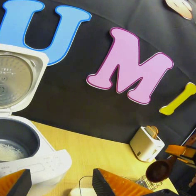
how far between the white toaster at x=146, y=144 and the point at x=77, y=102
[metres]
About 0.479 m
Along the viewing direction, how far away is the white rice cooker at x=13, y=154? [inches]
About 13.4 in
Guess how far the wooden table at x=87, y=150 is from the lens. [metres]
About 0.619 m
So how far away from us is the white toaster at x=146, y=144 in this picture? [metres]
About 0.693 m
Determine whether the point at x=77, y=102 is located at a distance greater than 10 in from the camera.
Yes
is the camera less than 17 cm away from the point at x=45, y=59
No
